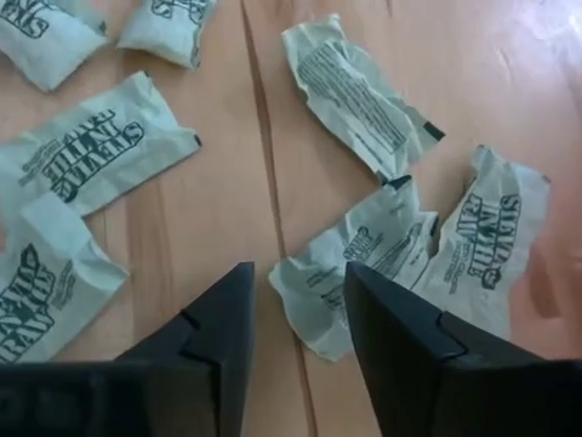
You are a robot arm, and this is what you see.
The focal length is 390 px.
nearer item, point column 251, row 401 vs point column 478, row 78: point column 251, row 401
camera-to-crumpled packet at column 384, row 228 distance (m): 0.122
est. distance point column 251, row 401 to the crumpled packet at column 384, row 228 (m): 0.063
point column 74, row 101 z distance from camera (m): 0.118
